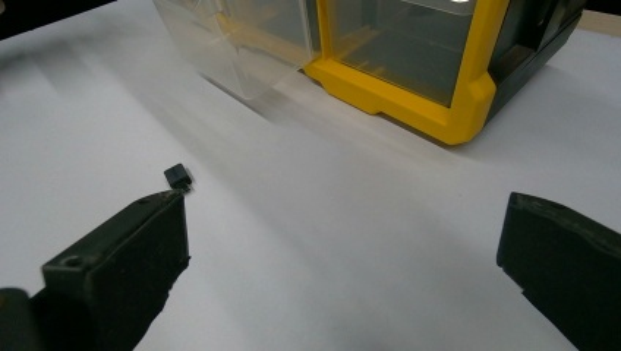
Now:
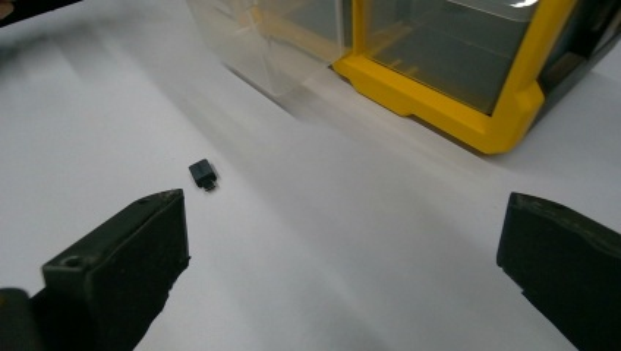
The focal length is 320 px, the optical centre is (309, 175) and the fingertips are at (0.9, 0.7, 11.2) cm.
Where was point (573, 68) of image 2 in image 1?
[523, 59]
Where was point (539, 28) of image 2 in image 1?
[480, 20]
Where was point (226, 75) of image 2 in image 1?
[201, 83]
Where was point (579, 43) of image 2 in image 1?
[525, 36]
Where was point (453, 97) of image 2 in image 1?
[416, 93]
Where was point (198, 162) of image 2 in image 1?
[174, 166]
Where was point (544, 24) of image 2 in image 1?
[484, 15]
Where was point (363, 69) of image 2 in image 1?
[333, 71]
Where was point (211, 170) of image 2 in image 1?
[186, 174]
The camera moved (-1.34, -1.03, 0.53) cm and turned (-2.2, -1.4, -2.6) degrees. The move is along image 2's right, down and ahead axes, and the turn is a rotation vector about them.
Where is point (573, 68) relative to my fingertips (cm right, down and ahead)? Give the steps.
In image 1: (523, 59)
Lens distortion: small
Corrected for the turn = (523, 59) rotated by (2.2, 1.4, 2.6) degrees = (543, 53)
Disparity in x = 543 - 573 = -30 px
Pixels from centre = 543 - 309 = 234 px
Depth = (focal length * move right - pixels from centre * move ahead) / disparity = (320 * (-1.34) - 234 * 0.53) / (-30) = (-428.8 - 124.02) / (-30) = -552.82 / (-30) = 18.4 cm
Right of the camera ~ 15.3 cm
Down from the camera ~ -6.3 cm
From the fingertips = (right, down, depth) - fingertips = (15.3, -6.3, 18.4) - (0.9, 0.7, 11.2) = (14.4, -7.0, 7.2) cm
Between the fingers? no
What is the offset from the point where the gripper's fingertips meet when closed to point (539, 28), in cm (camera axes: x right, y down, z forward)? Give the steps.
In image 1: (480, 20)
Lens distortion: small
Corrected for the turn = (480, 20) rotated by (2.2, 1.4, 2.6) degrees = (501, 11)
Disparity in x = 501 - 539 = -38 px
Pixels from centre = 501 - 309 = 192 px
Depth = (focal length * move right - pixels from centre * move ahead) / disparity = (320 * (-1.34) - 192 * 0.53) / (-38) = (-428.8 - 101.76) / (-38) = -530.56 / (-38) = 14.0 cm
Right of the camera ~ 10.2 cm
Down from the camera ~ -6.5 cm
From the fingertips = (right, down, depth) - fingertips = (10.2, -6.5, 14.0) - (0.9, 0.7, 11.2) = (9.3, -7.2, 2.8) cm
Between the fingers? no
